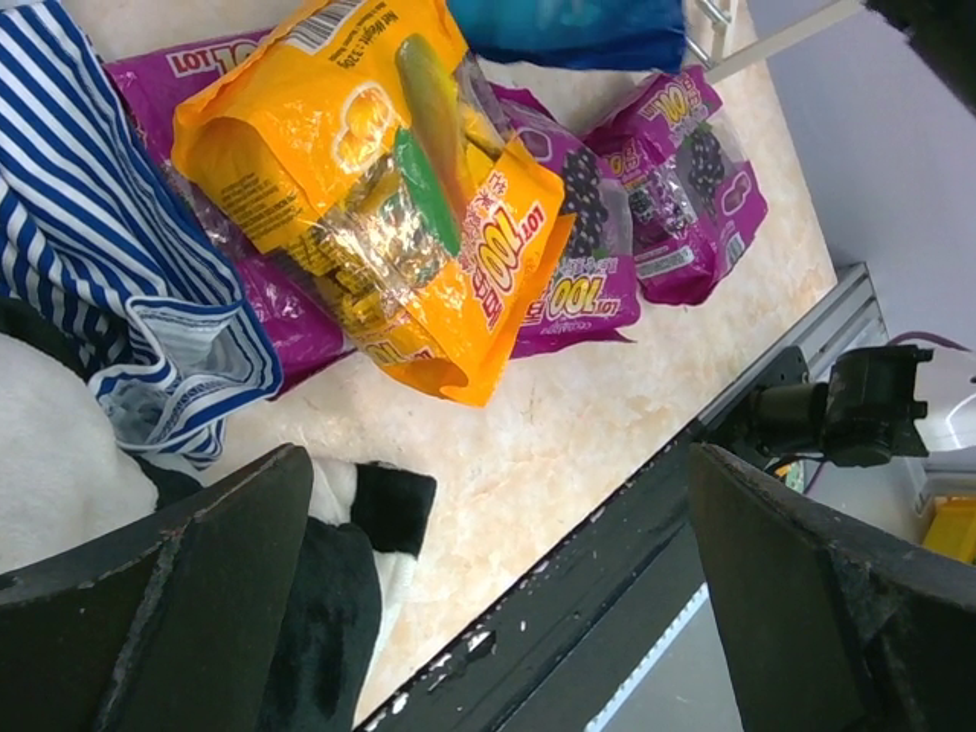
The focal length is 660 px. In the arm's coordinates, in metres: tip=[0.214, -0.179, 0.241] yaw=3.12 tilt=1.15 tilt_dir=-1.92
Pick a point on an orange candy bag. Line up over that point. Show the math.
Orange candy bag: at (345, 151)
Spot straight below the gripper: (228, 465)
Offset right in the image ~ 0.001 m
Offset up in the image ~ 0.117 m
Image right, in the arm's axes = (cos(yaw), sin(yaw)) = (cos(3.12), sin(3.12)) = (-1.000, 0.022)
Image up, in the arm's axes = (-sin(yaw), cos(yaw)) = (-0.022, -1.000)
Move = offset right * image right + offset up * image up = 0.001 * (-1.000, 0.022) + 0.117 * (-0.022, -1.000) = (-0.004, -0.117) m
Goal = tip + move = (0.214, -0.179) + (-0.004, -0.117) = (0.210, -0.296) m
Distance to move = sqrt((-0.004)**2 + (-0.117)**2) = 0.117 m
Lined up to begin with (within 0.02 m)? 0.117 >= 0.02, so no
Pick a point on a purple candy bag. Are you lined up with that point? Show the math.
Purple candy bag: at (664, 141)
Spot straight below the gripper: (228, 465)
Offset right in the image ~ 0.260 m
Offset up in the image ~ 0.232 m
Image right, in the arm's axes = (cos(yaw), sin(yaw)) = (cos(3.12), sin(3.12)) = (-1.000, 0.022)
Image up, in the arm's axes = (-sin(yaw), cos(yaw)) = (-0.022, -1.000)
Move = offset right * image right + offset up * image up = 0.260 * (-1.000, 0.022) + 0.232 * (-0.022, -1.000) = (-0.265, -0.226) m
Goal = tip + move = (0.214, -0.179) + (-0.265, -0.226) = (-0.051, -0.405) m
Distance to move = sqrt((-0.265)**2 + (-0.226)**2) = 0.348 m
Lined up (within 0.02 m)? 0.348 >= 0.02, so no
